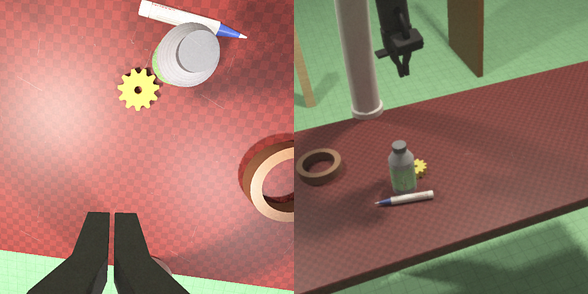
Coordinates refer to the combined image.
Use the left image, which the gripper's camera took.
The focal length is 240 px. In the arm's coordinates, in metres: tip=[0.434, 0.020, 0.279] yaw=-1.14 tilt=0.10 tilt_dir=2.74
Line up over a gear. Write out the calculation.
Gear: pixel (145, 92)
Where the gripper would land: (128, 123)
Gap right in the picture ≈ 0.020 m
Gap up in the picture ≈ 0.041 m
Picture right, in the arm's axes = (cos(yaw), sin(yaw)) = (cos(-1.14), sin(-1.14)) = (0.418, -0.909)
Picture up, in the arm's axes = (-sin(yaw), cos(yaw)) = (0.909, 0.418)
Move = gap right * picture right + gap up * picture up = 0.020 * (0.418, -0.909) + 0.041 * (0.909, 0.418) = (0.046, -0.001) m
Target = tip + move = (0.434, 0.020) + (0.046, -0.001) = (0.480, 0.019) m
Distance to move = sqrt(0.046^2 + (-0.001)^2) = 0.046 m
Lined up before moving (within 0.02 m)? 0.046 >= 0.02, so no
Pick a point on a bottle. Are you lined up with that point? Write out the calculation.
Bottle: pixel (186, 55)
Where the gripper would land: (128, 123)
Gap right in the picture ≈ 0.045 m
Gap up in the picture ≈ 0.077 m
Picture right, in the arm's axes = (cos(yaw), sin(yaw)) = (cos(-1.14), sin(-1.14)) = (0.418, -0.909)
Picture up, in the arm's axes = (-sin(yaw), cos(yaw)) = (0.909, 0.418)
Move = gap right * picture right + gap up * picture up = 0.045 * (0.418, -0.909) + 0.077 * (0.909, 0.418) = (0.089, -0.009) m
Target = tip + move = (0.434, 0.020) + (0.089, -0.009) = (0.523, 0.011) m
Distance to move = sqrt(0.089^2 + (-0.009)^2) = 0.089 m
Lined up (within 0.02 m)? 0.089 >= 0.02, so no
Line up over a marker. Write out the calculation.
Marker: pixel (183, 17)
Where the gripper would land: (128, 123)
Gap right in the picture ≈ 0.058 m
Gap up in the picture ≈ 0.125 m
Picture right, in the arm's axes = (cos(yaw), sin(yaw)) = (cos(-1.14), sin(-1.14)) = (0.418, -0.909)
Picture up, in the arm's axes = (-sin(yaw), cos(yaw)) = (0.909, 0.418)
Move = gap right * picture right + gap up * picture up = 0.058 * (0.418, -0.909) + 0.125 * (0.909, 0.418) = (0.138, 0.000) m
Target = tip + move = (0.434, 0.020) + (0.138, 0.000) = (0.572, 0.020) m
Distance to move = sqrt(0.138^2 + 0.000^2) = 0.138 m
Lined up before moving (within 0.02 m)? 0.138 >= 0.02, so no
